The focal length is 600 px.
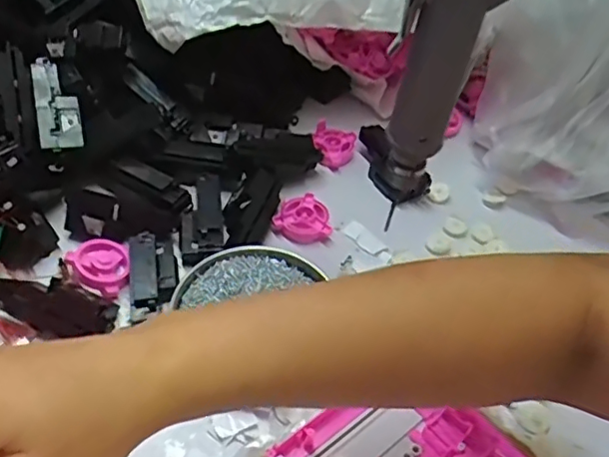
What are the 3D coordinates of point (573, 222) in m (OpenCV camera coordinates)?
(0.278, -0.007, 0.619)

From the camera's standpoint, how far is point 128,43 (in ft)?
2.099

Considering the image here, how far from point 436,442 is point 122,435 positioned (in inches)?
9.80

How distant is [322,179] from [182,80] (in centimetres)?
18.8

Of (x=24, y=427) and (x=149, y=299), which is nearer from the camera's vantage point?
(x=24, y=427)

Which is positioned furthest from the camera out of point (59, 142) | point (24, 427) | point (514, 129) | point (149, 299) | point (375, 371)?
point (514, 129)

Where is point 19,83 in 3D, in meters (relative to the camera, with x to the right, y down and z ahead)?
(-0.260, -0.133, 0.547)

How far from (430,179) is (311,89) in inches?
7.77

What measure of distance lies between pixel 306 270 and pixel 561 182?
0.893ft

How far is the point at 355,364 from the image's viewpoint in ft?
0.882

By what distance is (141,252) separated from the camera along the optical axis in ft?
1.653

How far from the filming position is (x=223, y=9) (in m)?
0.550

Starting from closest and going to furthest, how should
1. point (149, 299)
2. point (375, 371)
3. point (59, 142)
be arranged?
point (375, 371)
point (149, 299)
point (59, 142)

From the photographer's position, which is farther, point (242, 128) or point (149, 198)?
point (242, 128)

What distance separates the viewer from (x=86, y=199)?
0.552m

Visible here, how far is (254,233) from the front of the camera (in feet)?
1.839

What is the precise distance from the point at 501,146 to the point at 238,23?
0.293m

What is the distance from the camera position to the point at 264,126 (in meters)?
0.657

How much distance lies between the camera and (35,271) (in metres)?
0.528

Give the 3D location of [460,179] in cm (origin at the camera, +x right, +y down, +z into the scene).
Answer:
(16.7, -5.3, 63.9)

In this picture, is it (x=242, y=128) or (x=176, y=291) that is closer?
(x=176, y=291)

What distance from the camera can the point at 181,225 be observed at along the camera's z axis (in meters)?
0.554
